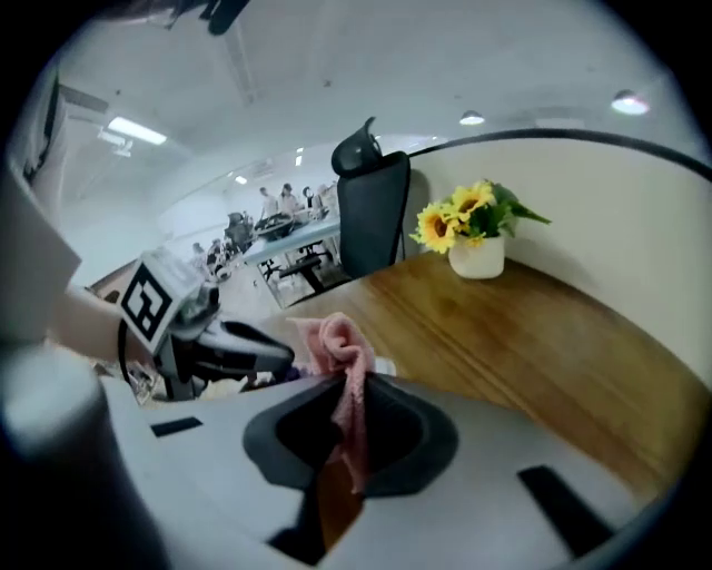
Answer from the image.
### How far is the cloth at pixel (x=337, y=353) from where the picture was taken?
8.4 cm

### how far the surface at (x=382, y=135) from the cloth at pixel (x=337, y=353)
452.0 cm

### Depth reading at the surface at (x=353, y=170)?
62.8 cm

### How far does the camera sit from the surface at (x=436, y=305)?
25.5 cm

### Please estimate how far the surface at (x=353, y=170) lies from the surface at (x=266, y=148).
351.1 cm

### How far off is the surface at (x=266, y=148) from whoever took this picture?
257.0 cm

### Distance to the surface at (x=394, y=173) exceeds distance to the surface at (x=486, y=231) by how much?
21.1 cm

